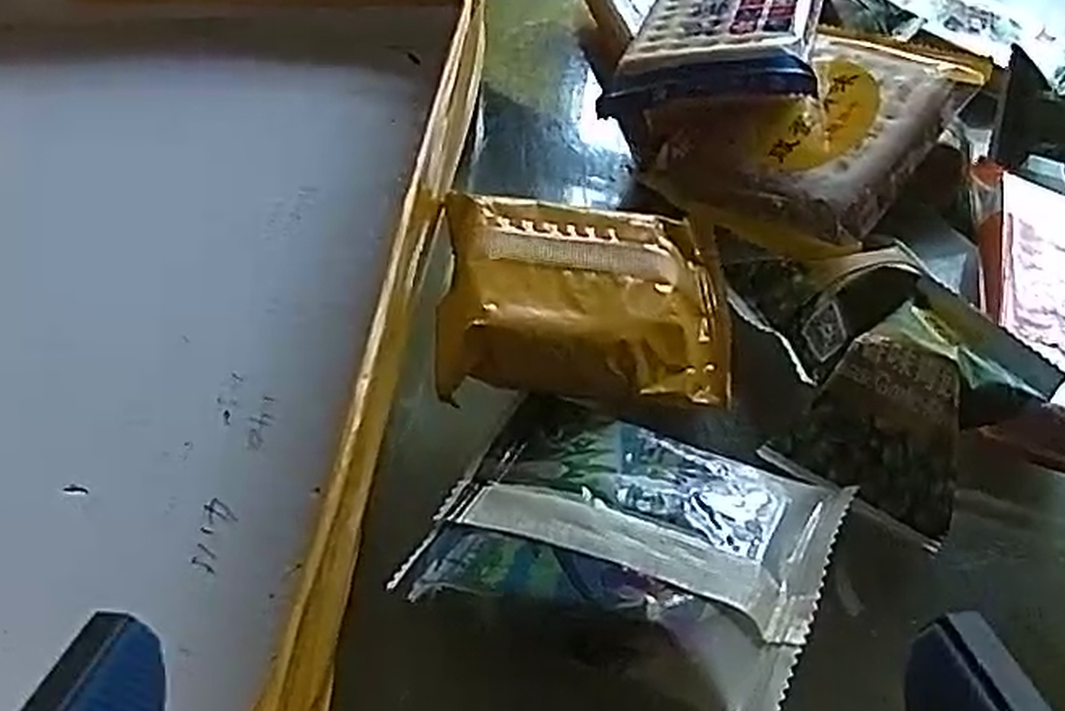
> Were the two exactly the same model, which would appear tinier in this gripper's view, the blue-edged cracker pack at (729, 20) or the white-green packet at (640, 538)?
the blue-edged cracker pack
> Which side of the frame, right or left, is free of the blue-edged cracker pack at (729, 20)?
left
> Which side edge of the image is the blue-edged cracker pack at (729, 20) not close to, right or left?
left
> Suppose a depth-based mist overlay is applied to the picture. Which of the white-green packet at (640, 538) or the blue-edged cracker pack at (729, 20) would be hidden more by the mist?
the blue-edged cracker pack
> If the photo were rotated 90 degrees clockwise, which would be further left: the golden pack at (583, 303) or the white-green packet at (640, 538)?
the white-green packet
